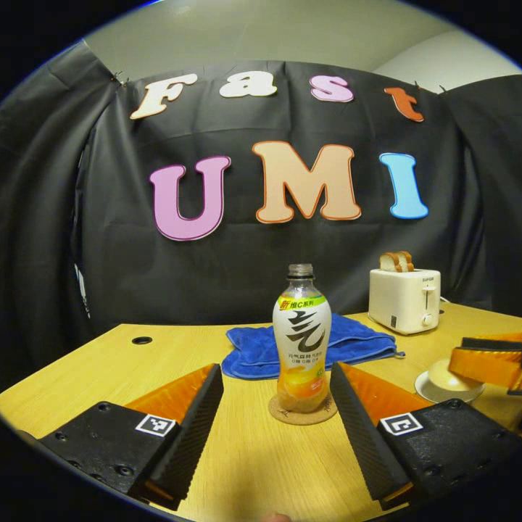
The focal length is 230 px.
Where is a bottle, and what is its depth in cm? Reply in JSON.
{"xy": [301, 314], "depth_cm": 21.8}
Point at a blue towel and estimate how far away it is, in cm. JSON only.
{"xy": [359, 345], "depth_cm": 38.9}
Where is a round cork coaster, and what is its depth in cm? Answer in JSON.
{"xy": [301, 419], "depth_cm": 21.9}
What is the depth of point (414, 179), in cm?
76.3
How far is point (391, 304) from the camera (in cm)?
50.8
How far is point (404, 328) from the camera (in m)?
0.47
